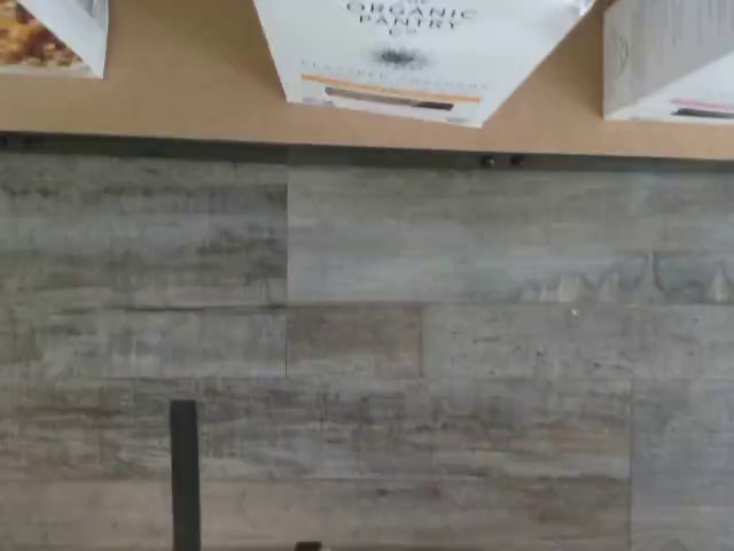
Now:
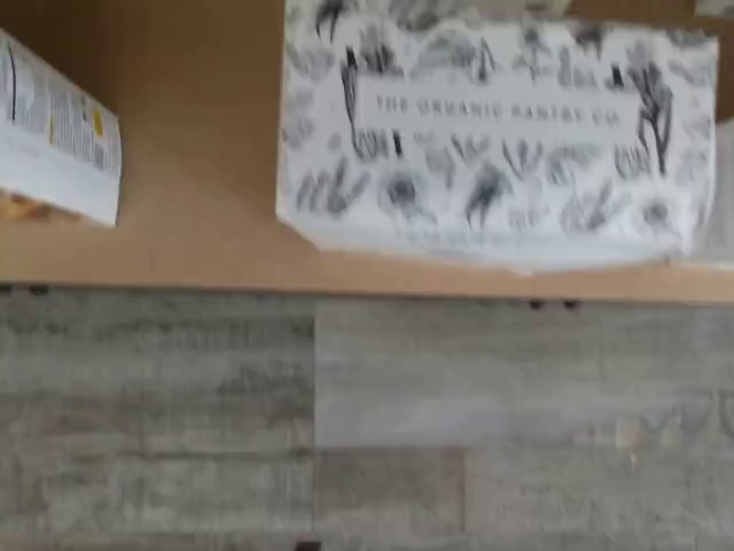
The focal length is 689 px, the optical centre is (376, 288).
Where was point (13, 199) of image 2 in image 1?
[16, 12]
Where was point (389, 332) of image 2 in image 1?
[355, 198]
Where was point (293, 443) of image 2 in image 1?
[267, 299]
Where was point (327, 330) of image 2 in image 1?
[298, 196]
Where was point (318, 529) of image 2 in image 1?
[291, 375]
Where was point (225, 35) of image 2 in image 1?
out of view
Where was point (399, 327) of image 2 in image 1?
[365, 194]
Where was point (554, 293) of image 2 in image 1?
[502, 147]
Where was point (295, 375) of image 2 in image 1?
[270, 238]
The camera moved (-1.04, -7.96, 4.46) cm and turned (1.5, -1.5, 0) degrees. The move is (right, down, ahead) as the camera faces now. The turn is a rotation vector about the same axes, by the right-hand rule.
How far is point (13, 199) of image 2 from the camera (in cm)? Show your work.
In image 1: (16, 12)
Lens distortion: small
With the camera's turn undone = (16, 12) rotated by (-1.5, 1.5, 0) degrees = (42, 36)
Disparity in y = 36 - 199 = -163 px
Pixels from centre = 36 - 288 = -252 px
Depth = (focal length * move down - pixels from centre * move ahead) / disparity = (689 * (-7.96) - (-252) * 4.46) / (-163) = (-5484.44 - (-1123.92)) / (-163) = -4360.52 / (-163) = 26.8 cm
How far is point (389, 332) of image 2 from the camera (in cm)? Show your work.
In image 1: (355, 198)
Lens distortion: small
With the camera's turn undone = (355, 198) rotated by (-1.5, 1.5, 0) degrees = (373, 216)
Disparity in y = 216 - 332 = -116 px
Pixels from centre = 216 - 288 = -72 px
Depth = (focal length * move down - pixels from centre * move ahead) / disparity = (689 * (-7.96) - (-72) * 4.46) / (-116) = (-5484.44 - (-321.12)) / (-116) = -5163.32 / (-116) = 44.5 cm
